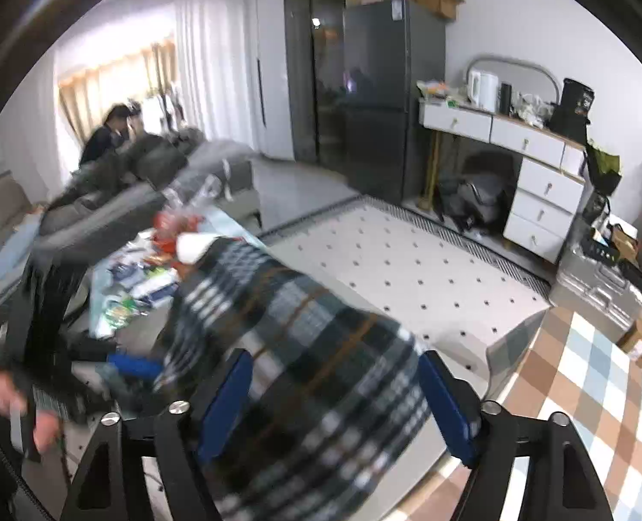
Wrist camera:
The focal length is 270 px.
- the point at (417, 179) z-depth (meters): 1.58
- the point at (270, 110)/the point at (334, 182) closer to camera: point at (334, 182)
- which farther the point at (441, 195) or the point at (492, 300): point at (441, 195)
